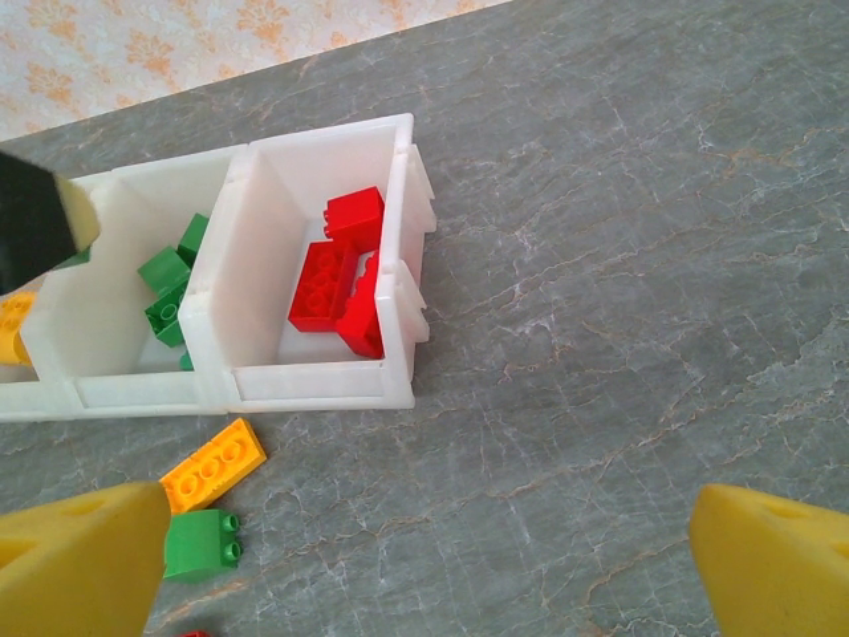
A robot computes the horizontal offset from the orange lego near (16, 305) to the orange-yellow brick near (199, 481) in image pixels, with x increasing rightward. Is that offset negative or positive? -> positive
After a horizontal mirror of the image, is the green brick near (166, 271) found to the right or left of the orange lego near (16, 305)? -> left
